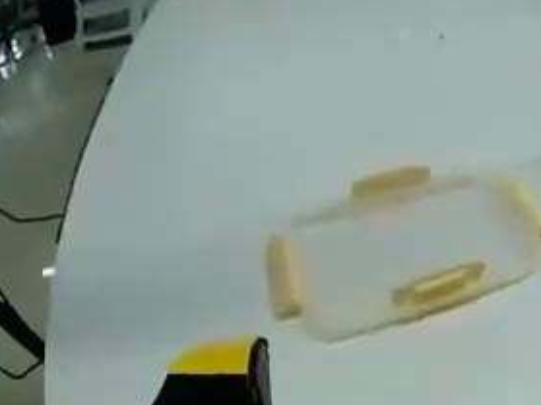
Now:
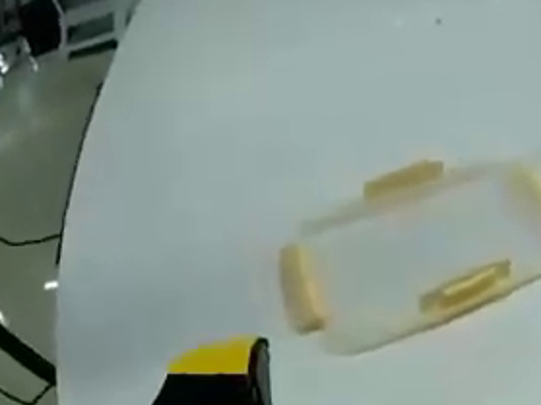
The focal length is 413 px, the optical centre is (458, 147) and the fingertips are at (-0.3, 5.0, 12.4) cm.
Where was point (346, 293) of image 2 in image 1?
[326, 285]
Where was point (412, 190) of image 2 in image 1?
[398, 193]
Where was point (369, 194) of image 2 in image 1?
[356, 194]
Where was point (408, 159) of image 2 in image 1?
[395, 163]
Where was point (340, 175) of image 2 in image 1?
[331, 174]
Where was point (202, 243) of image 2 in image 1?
[197, 232]
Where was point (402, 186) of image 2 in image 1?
[388, 189]
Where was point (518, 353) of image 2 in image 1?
[486, 353]
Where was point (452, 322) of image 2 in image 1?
[426, 319]
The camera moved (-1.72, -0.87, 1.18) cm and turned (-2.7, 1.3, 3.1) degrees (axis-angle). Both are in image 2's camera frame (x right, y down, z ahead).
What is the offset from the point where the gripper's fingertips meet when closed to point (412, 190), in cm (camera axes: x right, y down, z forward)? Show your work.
Match in image 1: (398, 193)
Lens distortion: small
Without the rotation = (398, 193) rotated by (2.7, -1.3, -3.1) degrees = (391, 177)
Shift in x = 391 − 412 = -21 px
Pixels from centre = 391 − 458 = -67 px
Depth = (focal length × move right − pixels from centre × move ahead) / shift = (413 × (-1.72) − (-67) × 1.18) / (-21) = (-710.36 − (-79.06)) / (-21) = -631.3 / (-21) = 30.1 cm
Right of the camera = (x − centre x) × depth / focal length = (412 − 458) × 30.1 / 413 = -3.4 cm
Down from the camera = (y − centre y) × depth / focal length = (190 − 147) × 30.1 / 413 = 3.1 cm
Offset = (right, down, depth) − fingertips = (-3.4, 3.1, 30.1) − (-0.3, 5.0, 12.4) = (-3.1, -1.9, 17.7) cm
Between the fingers? no
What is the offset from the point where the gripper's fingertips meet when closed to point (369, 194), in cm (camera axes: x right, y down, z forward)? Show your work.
Match in image 1: (356, 194)
Lens distortion: small
Without the rotation = (356, 194) rotated by (2.7, -1.3, -3.1) degrees = (349, 180)
Shift in x = 349 − 369 = -20 px
Pixels from centre = 349 − 458 = -109 px
Depth = (focal length × move right − pixels from centre × move ahead) / shift = (413 × (-1.72) − (-109) × 1.18) / (-20) = (-710.36 − (-128.62)) / (-20) = -581.74 / (-20) = 29.1 cm
Right of the camera ≈ -6.4 cm
Down from the camera ≈ 3.4 cm
Offset = (right, down, depth) − fingertips = (-6.4, 3.4, 29.1) − (-0.3, 5.0, 12.4) = (-6.1, -1.6, 16.7) cm
Between the fingers? no
